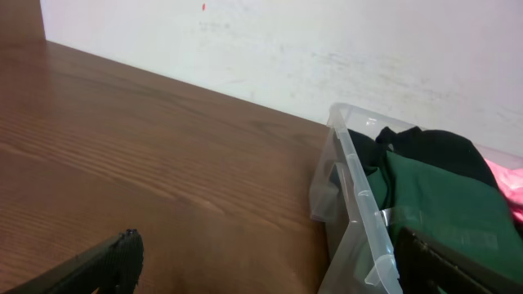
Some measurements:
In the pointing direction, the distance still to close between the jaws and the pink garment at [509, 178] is 225 millimeters.
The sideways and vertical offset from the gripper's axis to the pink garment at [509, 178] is 326 millimeters right and 118 millimeters down.
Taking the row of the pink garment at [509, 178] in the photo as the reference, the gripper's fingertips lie below it.
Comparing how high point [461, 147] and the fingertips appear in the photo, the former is higher.
